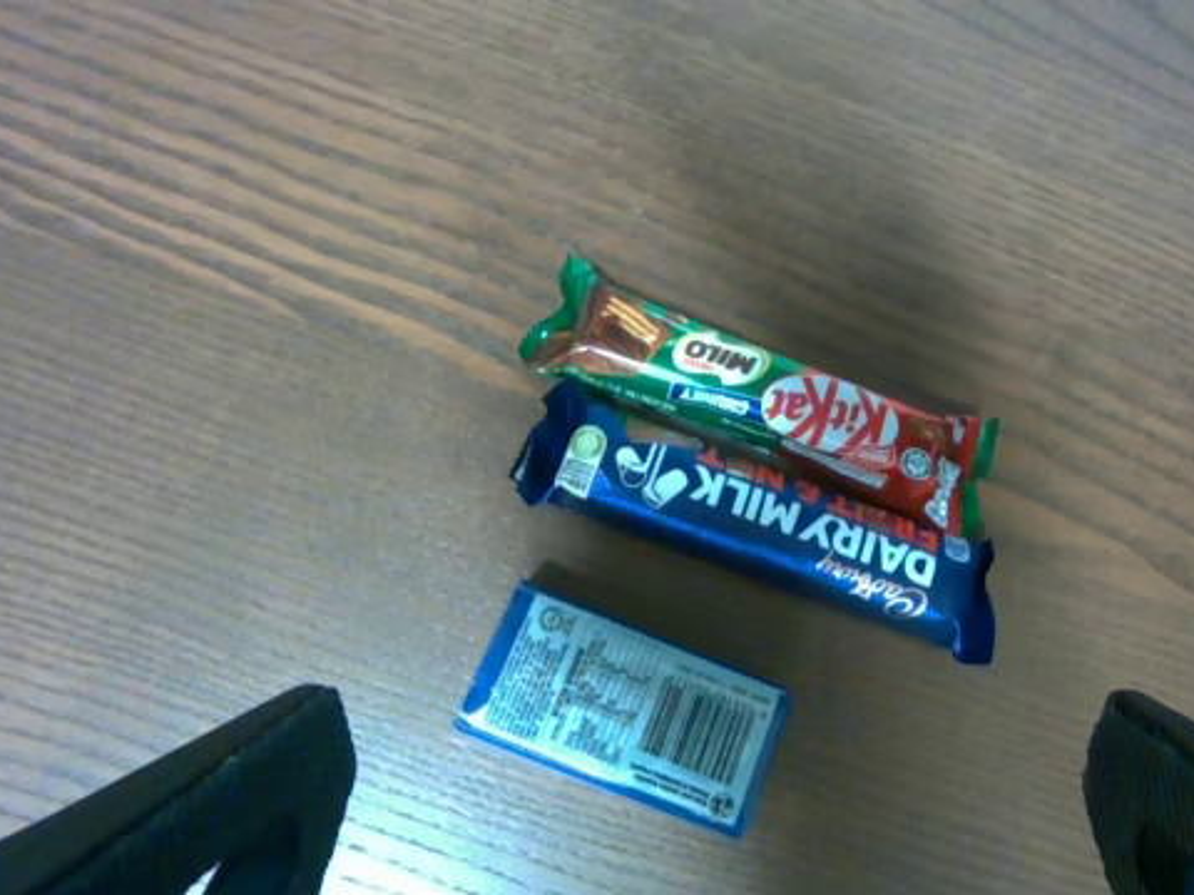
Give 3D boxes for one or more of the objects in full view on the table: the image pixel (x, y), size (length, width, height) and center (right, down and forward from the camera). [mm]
green red chocolate bar: [896, 456], [139, 38, 21], [49, -14, 235] mm

